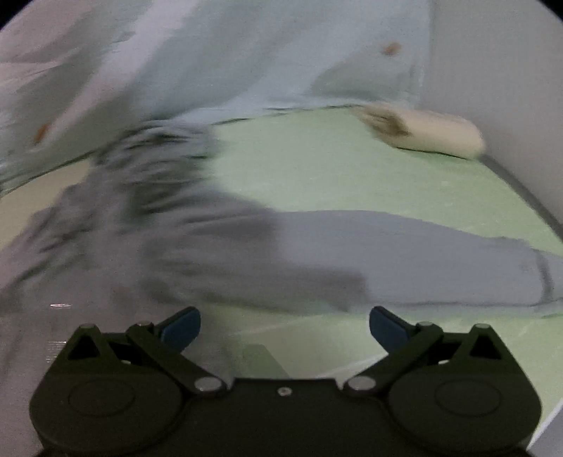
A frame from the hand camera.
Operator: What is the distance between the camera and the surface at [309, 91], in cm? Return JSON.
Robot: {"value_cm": 49.7}
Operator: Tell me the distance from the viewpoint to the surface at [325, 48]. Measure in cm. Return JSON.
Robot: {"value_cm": 42.7}
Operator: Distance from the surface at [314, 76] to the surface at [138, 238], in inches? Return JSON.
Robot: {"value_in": 18.3}
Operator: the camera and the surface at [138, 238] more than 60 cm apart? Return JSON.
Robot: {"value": false}
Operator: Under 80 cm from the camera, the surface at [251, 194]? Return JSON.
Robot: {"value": true}
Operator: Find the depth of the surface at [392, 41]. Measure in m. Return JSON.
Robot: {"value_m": 0.425}
